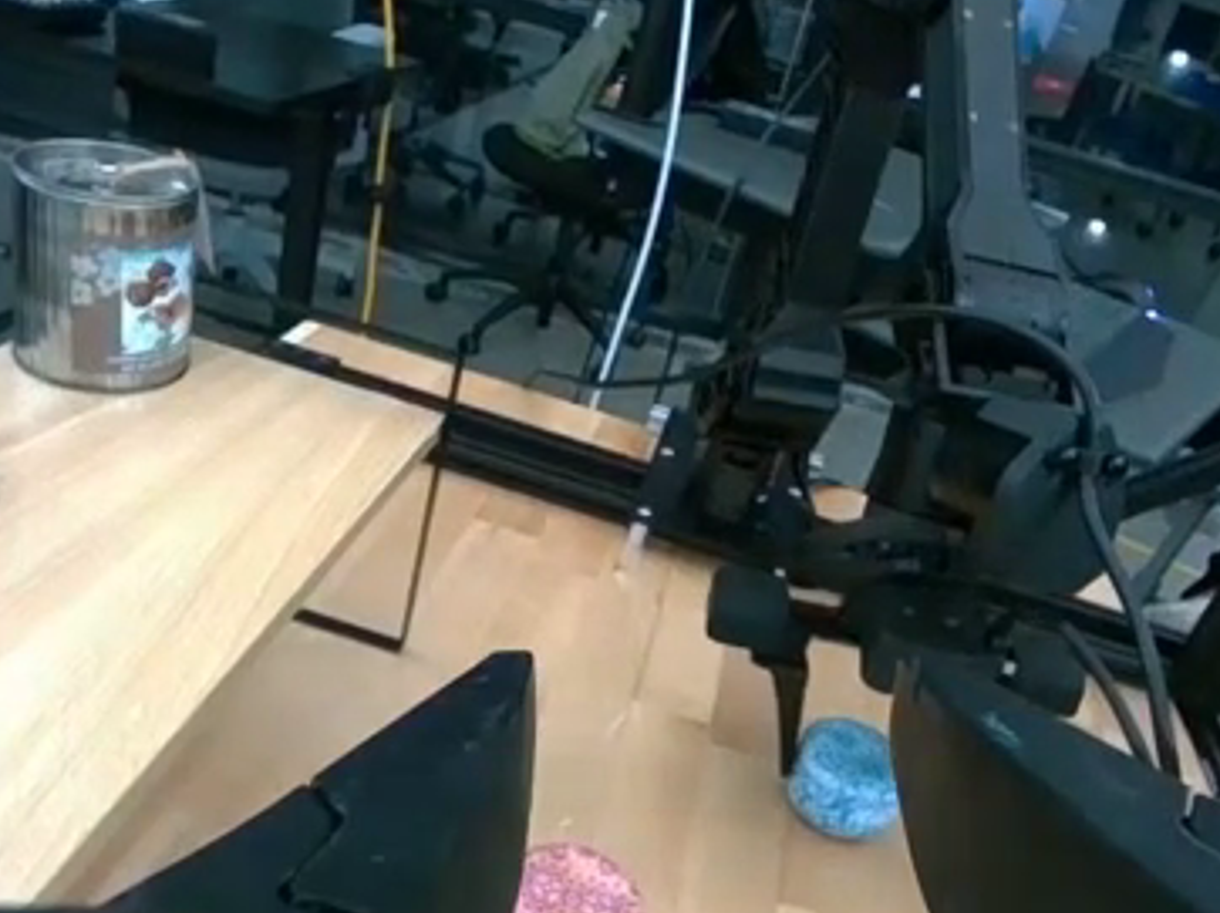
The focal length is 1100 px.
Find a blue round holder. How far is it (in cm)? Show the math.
Position in the image: (844, 790)
Edge pixels: (842, 719), (842, 837)
Size in the image = 837 - 719 = 118 px
True size ~ 6.2 cm
Depth = focal length * true size / size in the image = 1100 * 6.2 / 118 = 57.8 cm
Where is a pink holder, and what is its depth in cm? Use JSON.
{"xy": [581, 907], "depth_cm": 44.4}
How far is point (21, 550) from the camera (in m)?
0.38
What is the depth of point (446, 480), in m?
0.79
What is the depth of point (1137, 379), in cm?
118.9
